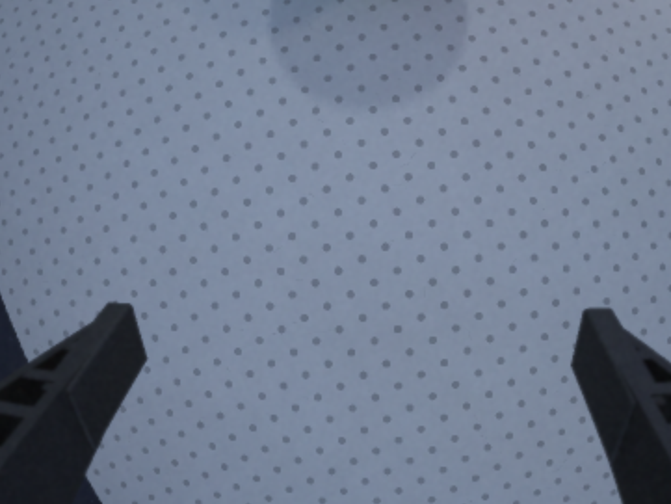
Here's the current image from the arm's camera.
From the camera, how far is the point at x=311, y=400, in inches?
12.4in
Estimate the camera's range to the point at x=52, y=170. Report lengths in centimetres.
33.4cm
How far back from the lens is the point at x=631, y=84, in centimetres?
30.2cm
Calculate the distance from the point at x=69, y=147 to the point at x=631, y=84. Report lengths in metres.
0.379m
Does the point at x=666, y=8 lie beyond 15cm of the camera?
yes
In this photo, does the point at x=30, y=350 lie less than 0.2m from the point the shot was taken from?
no
